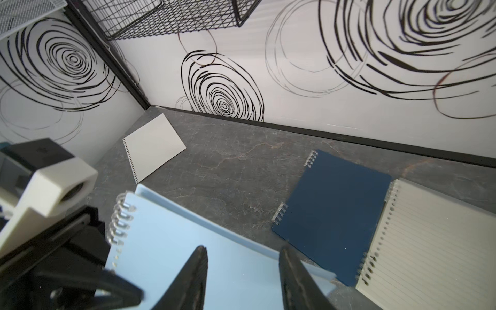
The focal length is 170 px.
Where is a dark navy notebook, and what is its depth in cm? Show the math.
Location: (333, 207)
Edge pixels: (311, 259), (347, 161)
Size in pixels = √((347 - 311)² + (259 - 161)²) = 104 px
True size ≈ 20.9 cm
Distance from the camera = focal length × true size / size in pixels = 170 × 20.9 / 104 = 34.2 cm
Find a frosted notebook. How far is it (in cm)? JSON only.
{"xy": [154, 143], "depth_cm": 60.3}
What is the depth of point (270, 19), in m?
0.35
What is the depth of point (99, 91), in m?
0.65
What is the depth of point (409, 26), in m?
0.27
